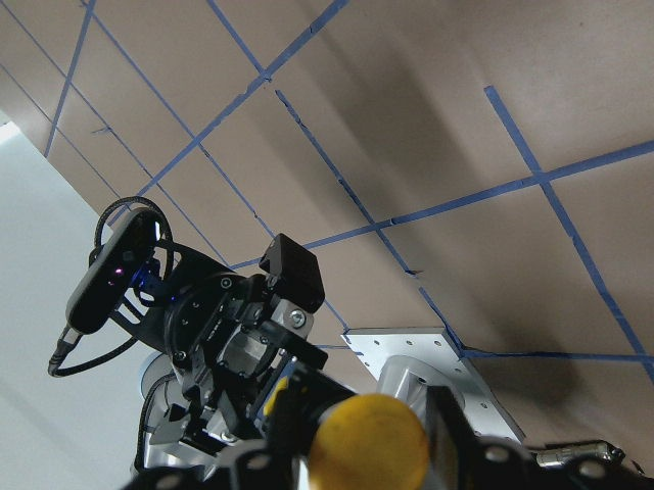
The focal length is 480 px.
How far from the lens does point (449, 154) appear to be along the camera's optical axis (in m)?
0.50

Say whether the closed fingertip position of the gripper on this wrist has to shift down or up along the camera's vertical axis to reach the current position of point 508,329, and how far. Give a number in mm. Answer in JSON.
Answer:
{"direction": "down", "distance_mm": 53}

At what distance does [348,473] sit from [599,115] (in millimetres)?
368

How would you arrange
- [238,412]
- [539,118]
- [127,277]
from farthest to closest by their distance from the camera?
[539,118], [127,277], [238,412]

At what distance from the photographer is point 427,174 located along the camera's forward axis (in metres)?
0.53

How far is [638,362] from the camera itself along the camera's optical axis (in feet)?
1.74

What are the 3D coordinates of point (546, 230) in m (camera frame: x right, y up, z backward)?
(0.222, 0.015, -0.487)

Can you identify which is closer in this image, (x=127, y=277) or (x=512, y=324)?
(x=127, y=277)

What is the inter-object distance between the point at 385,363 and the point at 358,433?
73.2 centimetres

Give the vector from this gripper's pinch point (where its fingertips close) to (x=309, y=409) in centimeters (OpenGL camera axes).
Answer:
(-1.9, 0.1, -0.3)

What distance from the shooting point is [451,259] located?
601 mm

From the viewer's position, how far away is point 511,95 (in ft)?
1.36

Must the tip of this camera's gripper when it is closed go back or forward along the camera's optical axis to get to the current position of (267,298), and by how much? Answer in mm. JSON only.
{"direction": "forward", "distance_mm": 89}

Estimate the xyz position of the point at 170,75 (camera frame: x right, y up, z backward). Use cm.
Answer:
(-23.1, 24.8, -69.2)

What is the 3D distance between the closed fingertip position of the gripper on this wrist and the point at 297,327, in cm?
7.2

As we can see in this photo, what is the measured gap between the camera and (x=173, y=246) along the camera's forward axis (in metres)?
0.31

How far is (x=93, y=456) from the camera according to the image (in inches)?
63.81

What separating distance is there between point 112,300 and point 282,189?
1.470ft

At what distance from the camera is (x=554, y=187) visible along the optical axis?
0.45m

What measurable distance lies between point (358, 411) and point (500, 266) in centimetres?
45.9

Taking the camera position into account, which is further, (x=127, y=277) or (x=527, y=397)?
(x=527, y=397)

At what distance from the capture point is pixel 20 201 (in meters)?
1.60

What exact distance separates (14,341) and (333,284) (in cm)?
130.9

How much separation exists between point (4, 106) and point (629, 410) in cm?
145.7

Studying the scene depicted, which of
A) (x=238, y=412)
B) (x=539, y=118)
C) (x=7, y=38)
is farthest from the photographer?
(x=7, y=38)

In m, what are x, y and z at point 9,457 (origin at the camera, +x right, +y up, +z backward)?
(-1.038, -0.693, -1.531)

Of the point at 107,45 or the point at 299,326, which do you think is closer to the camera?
the point at 299,326
